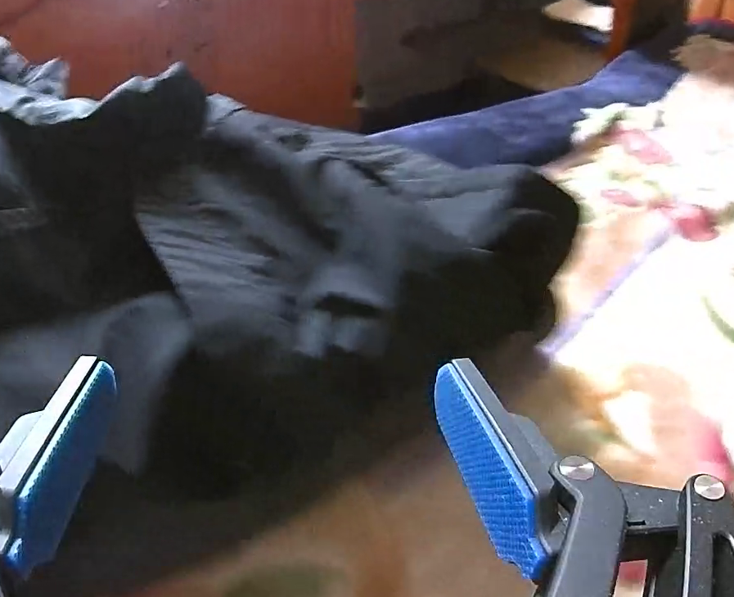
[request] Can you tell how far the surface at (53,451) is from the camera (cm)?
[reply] approx. 7.0 cm
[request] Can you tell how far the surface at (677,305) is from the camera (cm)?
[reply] approx. 24.2 cm
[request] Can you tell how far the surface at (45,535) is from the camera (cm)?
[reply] approx. 6.1 cm
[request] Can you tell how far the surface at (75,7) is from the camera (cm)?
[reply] approx. 52.2 cm
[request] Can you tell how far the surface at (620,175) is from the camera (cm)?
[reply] approx. 35.5 cm
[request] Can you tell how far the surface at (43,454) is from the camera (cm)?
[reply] approx. 6.8 cm
